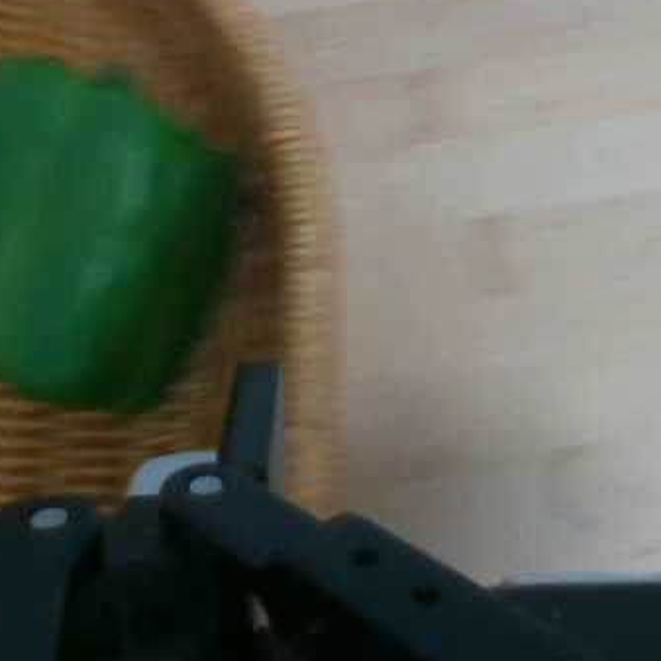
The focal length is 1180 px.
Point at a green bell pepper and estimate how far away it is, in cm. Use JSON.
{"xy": [73, 234], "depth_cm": 26.7}
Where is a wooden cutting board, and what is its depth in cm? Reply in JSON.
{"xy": [622, 159], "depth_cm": 33.3}
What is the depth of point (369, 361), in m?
0.323
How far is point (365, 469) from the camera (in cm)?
31.5
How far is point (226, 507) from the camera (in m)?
0.130
